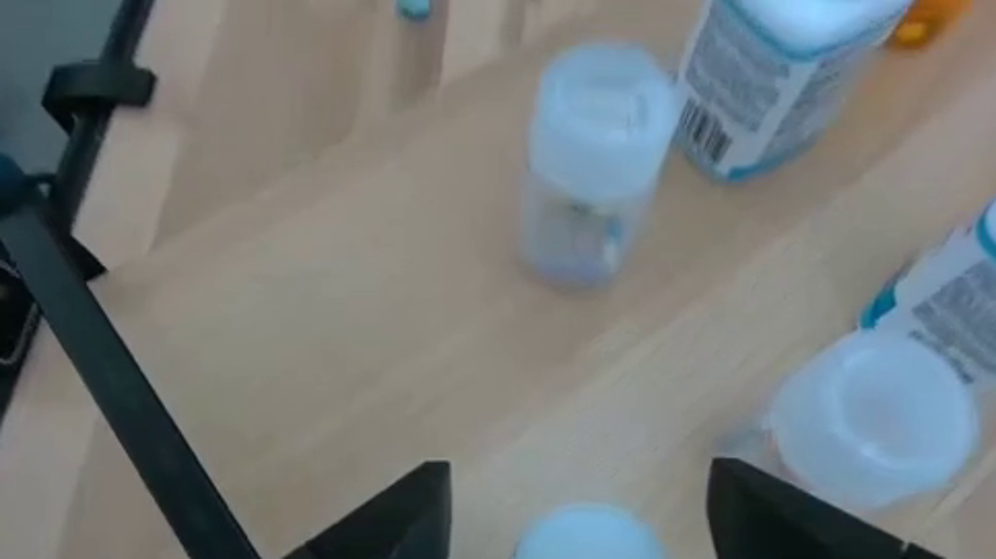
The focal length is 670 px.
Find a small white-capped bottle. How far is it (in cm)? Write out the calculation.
Pixel: (605, 112)
Edges: (530, 149), (656, 178)
Size in pixels = sqrt((656 - 530)^2 + (178 - 149)^2) = 129 px
Real size ≈ 2.9 cm
Distance = focal length * real size / size in pixels = 670 * 2.9 / 129 = 15.1 cm
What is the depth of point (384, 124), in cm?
20.8
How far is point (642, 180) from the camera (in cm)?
14.4
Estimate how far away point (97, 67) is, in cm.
37.6
